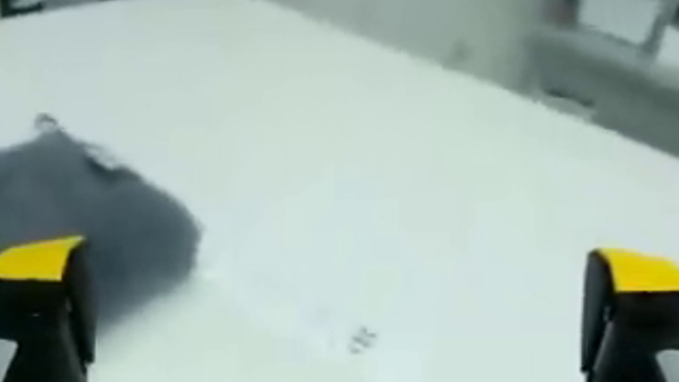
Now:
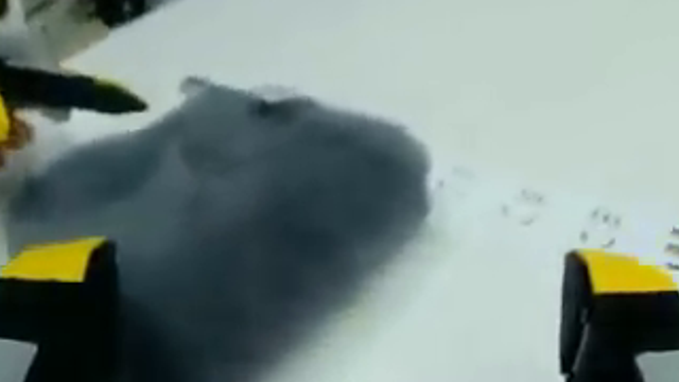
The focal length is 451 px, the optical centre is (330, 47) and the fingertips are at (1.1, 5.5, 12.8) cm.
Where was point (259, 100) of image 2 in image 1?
[95, 161]
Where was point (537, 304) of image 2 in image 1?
[250, 373]
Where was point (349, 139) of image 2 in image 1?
[154, 213]
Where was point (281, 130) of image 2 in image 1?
[106, 191]
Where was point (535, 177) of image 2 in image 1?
[281, 269]
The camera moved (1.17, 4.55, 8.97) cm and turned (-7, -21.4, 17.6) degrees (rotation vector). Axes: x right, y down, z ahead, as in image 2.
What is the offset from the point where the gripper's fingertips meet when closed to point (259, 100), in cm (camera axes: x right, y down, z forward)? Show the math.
Match in image 1: (95, 161)
Lens distortion: too large to triangulate
Estimated depth ≈ 25.0 cm
Right of the camera = (x − centre x) × depth ÷ focal length = (259 − 330) × 25.0 ÷ 451 = -3.9 cm
Down from the camera = (y − centre y) × depth ÷ focal length = (100 − 47) × 25.0 ÷ 451 = 2.9 cm
From the fingertips = (right, down, depth) − fingertips = (-3.9, 2.9, 25.0) − (1.1, 5.5, 12.8) = (-5.0, -2.6, 12.2) cm
Would the fingertips close on that exact spot? no
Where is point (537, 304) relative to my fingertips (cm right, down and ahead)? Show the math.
Match in image 1: (250, 373)
Lens distortion: too large to triangulate
Estimated depth ≈ 15.4 cm
Right of the camera ≈ 8.8 cm
Down from the camera ≈ 10.9 cm
From the fingertips = (right, down, depth) − fingertips = (8.8, 10.9, 15.4) − (1.1, 5.5, 12.8) = (7.7, 5.4, 2.6) cm
Would the fingertips close on that exact spot? no
